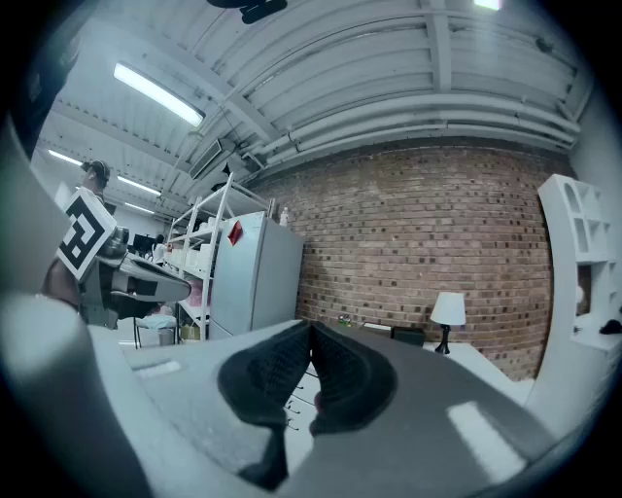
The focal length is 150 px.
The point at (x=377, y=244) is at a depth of 115.1 centimeters.
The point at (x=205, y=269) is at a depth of 123.2 centimeters.
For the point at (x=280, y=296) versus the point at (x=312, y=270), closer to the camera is the point at (x=280, y=296).
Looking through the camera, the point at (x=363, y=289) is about 112.4 centimeters away.
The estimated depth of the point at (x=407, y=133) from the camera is 117.5 centimeters.
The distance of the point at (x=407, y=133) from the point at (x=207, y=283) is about 247.4 centimeters.
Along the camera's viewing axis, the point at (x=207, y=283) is 109.9 centimeters out.
